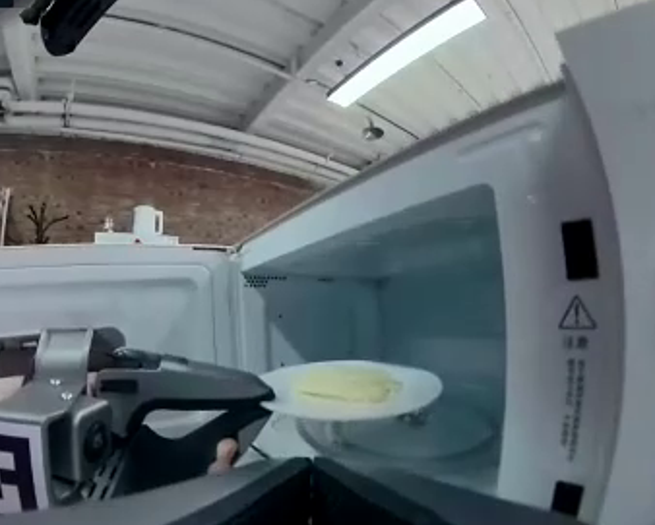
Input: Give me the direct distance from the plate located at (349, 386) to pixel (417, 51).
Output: Estimated: 193.9 cm.
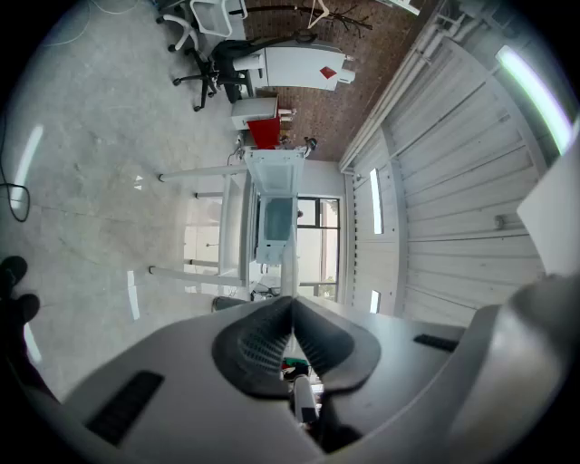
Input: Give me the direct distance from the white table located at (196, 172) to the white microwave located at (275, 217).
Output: Estimated: 59.6 cm.
